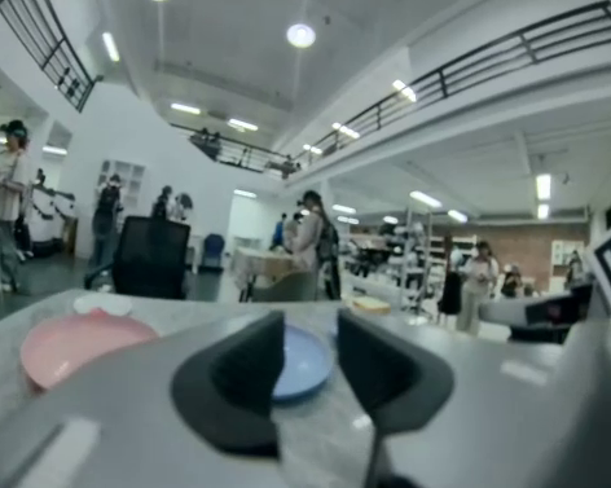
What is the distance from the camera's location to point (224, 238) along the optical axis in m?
3.920

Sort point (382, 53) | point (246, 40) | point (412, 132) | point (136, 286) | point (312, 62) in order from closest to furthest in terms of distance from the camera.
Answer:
1. point (136, 286)
2. point (412, 132)
3. point (382, 53)
4. point (246, 40)
5. point (312, 62)

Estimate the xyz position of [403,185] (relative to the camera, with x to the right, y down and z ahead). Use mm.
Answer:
(2299, -1323, 4111)

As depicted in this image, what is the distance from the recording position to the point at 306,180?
15.310ft

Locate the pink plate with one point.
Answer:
[83,344]

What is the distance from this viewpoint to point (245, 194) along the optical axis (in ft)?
19.456

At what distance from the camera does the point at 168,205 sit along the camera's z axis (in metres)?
3.152

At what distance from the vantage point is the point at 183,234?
1.227 m

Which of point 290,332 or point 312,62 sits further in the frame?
point 312,62

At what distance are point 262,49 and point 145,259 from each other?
5692 mm

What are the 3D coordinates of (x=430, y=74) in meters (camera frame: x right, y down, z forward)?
(1.802, -2.360, 1.834)

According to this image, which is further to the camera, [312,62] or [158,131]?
[312,62]

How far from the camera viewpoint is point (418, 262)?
103.46 inches

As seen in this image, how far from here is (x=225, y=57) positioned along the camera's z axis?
3752 mm

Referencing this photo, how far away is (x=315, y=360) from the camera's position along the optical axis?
37.8cm

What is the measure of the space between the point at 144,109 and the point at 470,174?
21.531 ft

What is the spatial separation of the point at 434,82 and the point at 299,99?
16.173 feet

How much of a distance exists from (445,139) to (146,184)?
4770 mm
